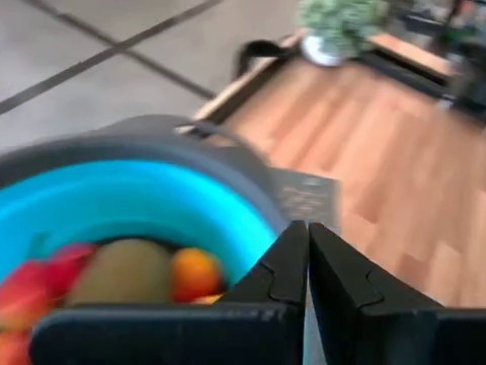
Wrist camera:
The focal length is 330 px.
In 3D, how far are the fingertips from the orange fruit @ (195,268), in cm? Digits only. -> 11.1
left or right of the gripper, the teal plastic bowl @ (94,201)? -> left
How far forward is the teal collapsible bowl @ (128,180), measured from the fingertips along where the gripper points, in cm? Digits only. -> 9.0
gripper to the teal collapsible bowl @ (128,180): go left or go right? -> left
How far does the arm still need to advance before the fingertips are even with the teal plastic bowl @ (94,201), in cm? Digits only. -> 8.5
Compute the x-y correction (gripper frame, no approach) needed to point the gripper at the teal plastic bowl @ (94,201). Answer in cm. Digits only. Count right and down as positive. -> (-12.1, 2.1)
